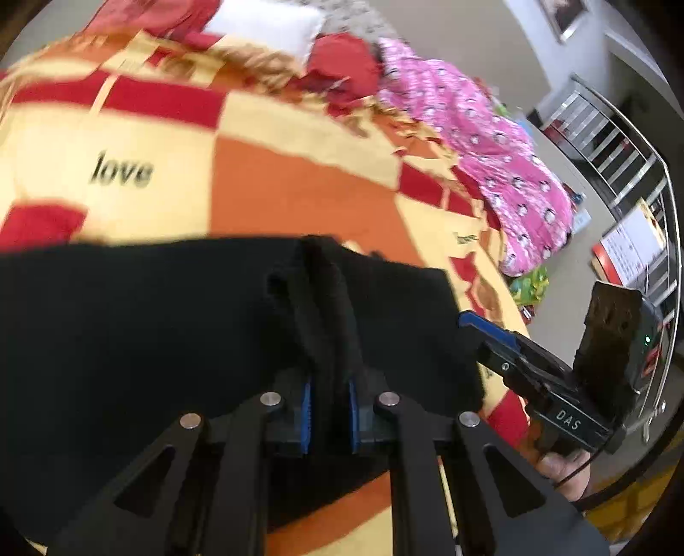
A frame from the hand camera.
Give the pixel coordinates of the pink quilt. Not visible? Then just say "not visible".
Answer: (483,163)
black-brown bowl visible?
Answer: no
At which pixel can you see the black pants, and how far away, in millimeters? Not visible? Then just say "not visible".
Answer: (141,334), 98 mm
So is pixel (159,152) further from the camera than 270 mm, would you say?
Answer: no
